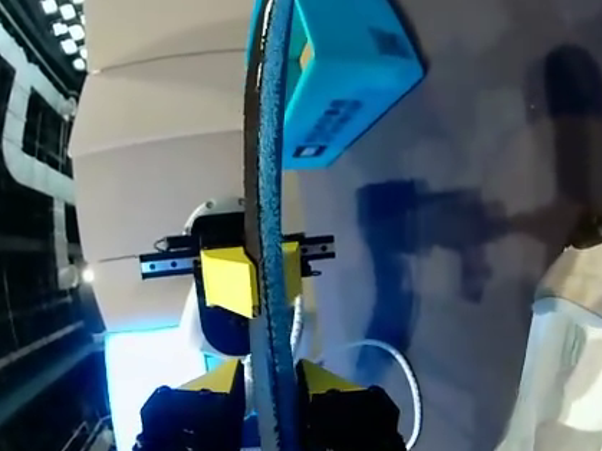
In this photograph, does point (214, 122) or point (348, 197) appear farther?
point (214, 122)

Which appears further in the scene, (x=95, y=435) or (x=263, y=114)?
(x=95, y=435)

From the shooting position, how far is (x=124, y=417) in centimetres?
126.6

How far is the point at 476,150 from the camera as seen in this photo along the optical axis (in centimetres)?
26.2

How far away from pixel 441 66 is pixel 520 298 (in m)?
0.251

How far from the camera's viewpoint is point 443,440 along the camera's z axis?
0.309 meters

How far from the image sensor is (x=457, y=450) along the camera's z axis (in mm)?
277

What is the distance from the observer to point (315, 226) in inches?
30.53

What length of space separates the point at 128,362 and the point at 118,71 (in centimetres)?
197.7

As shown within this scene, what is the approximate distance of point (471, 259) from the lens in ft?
0.941

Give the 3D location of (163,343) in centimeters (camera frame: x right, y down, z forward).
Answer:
(-80.7, 69.6, 155.4)

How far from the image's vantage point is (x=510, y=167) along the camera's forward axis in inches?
8.84

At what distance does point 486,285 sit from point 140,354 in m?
1.802

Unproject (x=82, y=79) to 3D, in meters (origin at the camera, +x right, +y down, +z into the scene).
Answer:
(-4.481, -3.252, 4.630)

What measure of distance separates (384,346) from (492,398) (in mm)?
242

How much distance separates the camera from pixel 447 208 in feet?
1.044

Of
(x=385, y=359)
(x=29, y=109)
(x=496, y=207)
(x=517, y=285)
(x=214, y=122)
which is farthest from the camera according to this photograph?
(x=29, y=109)

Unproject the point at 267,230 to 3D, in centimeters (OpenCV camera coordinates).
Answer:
(-0.9, 0.1, 7.9)

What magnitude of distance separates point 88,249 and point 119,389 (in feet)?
2.923

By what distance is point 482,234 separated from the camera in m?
0.271

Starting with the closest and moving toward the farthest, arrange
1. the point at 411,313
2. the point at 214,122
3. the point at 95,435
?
the point at 411,313, the point at 214,122, the point at 95,435

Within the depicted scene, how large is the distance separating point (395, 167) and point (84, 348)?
23.883 feet
